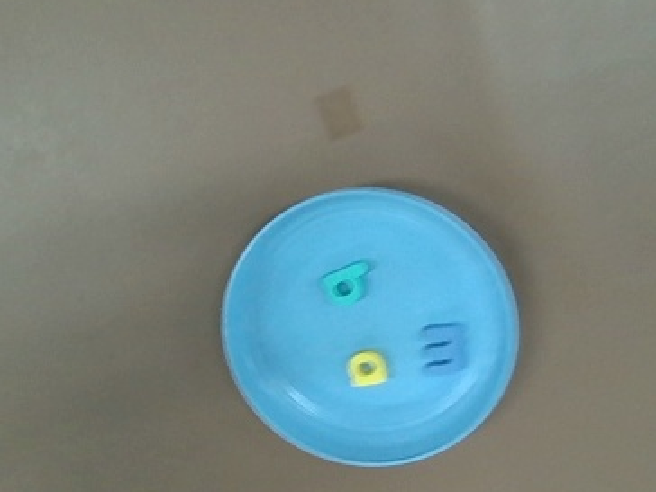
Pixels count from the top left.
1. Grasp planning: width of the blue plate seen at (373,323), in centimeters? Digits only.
19.8
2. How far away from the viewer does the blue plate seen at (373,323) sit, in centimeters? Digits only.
48.9
